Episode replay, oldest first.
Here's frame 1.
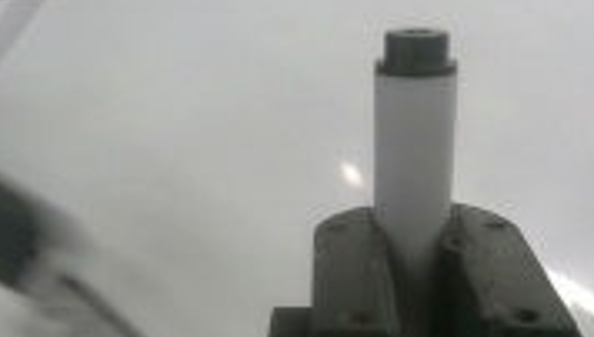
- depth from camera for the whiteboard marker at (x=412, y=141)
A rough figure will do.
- 92 mm
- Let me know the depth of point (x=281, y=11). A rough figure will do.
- 287 mm
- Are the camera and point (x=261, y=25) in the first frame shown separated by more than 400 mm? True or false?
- false
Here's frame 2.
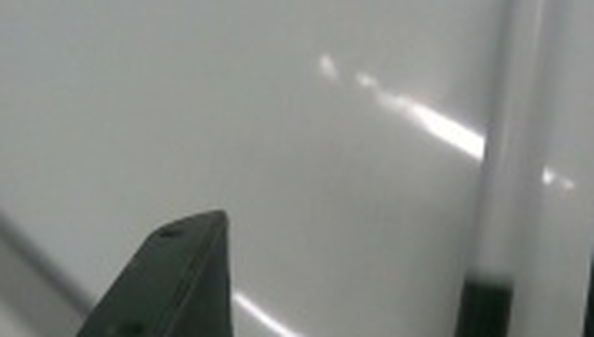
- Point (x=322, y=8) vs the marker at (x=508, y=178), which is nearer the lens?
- the marker at (x=508, y=178)
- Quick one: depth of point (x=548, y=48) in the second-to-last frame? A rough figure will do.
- 231 mm
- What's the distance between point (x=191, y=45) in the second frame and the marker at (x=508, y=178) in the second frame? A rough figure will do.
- 93 mm
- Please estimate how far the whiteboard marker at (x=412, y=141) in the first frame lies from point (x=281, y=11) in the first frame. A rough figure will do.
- 204 mm
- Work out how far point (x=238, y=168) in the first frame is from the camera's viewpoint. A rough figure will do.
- 267 mm
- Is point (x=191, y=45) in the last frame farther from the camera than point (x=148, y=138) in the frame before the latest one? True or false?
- false
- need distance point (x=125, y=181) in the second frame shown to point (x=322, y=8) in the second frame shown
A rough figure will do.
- 69 mm
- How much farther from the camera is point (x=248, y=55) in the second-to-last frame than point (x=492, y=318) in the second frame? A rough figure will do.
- 143 mm
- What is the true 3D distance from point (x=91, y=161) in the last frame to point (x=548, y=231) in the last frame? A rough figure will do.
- 124 mm
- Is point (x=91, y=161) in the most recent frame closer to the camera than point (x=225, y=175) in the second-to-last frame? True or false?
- true
